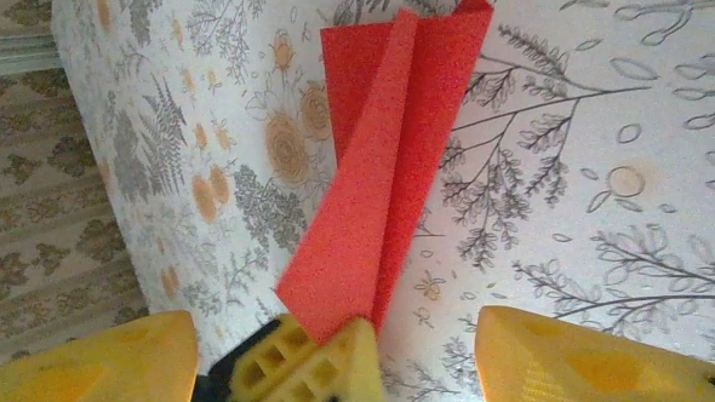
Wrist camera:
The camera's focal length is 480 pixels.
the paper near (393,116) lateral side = Right.
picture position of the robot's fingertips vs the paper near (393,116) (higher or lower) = Lower.
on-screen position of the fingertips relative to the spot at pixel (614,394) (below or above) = Above.
